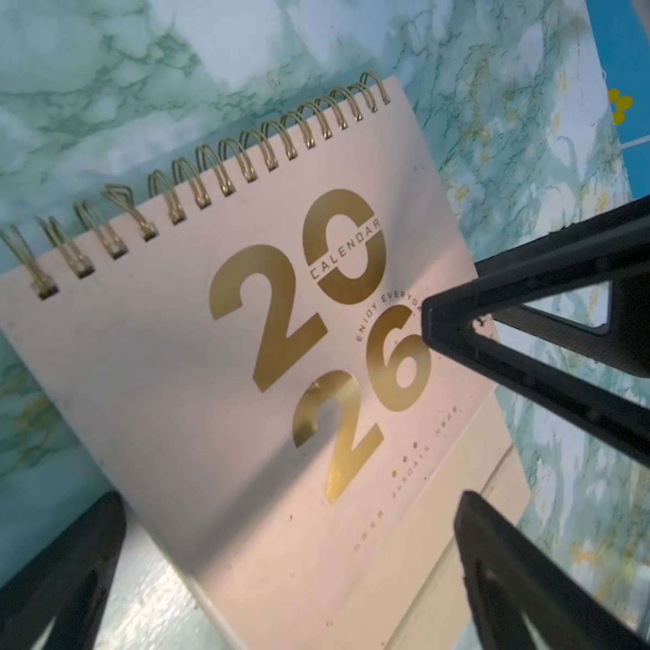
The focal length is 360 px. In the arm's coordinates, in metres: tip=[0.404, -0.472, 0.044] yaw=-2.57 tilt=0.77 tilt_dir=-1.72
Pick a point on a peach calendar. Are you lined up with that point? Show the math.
Peach calendar: at (195, 365)
Going straight down, the gripper lands at: (258, 493)
Gap right in the picture ≈ -0.019 m
Gap up in the picture ≈ 0.035 m
Picture right, in the arm's axes = (cos(yaw), sin(yaw)) = (cos(-2.57), sin(-2.57)) = (-0.841, -0.541)
Picture up, in the arm's axes = (-sin(yaw), cos(yaw)) = (0.541, -0.841)
Move = gap right * picture right + gap up * picture up = -0.019 * (-0.841, -0.541) + 0.035 * (0.541, -0.841) = (0.035, -0.019) m
New position = tip + move = (0.404, -0.472) + (0.035, -0.019) = (0.439, -0.491) m
Length of the move = sqrt(0.035^2 + (-0.019)^2) = 0.040 m
Lined up (within 0.02 m)? 0.040 >= 0.02, so no
